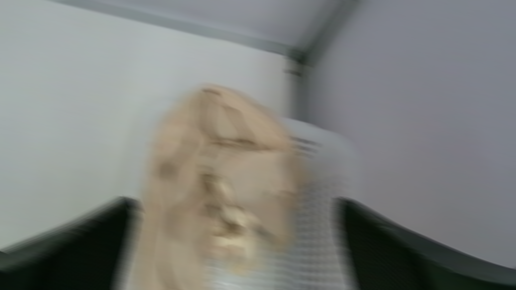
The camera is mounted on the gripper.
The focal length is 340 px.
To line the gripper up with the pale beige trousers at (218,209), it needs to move 2.5 centimetres to the left.
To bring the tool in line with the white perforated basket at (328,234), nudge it right.
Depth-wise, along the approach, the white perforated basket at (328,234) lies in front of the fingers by 11.7 centimetres.
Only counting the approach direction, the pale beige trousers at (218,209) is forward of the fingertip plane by 13.3 centimetres.
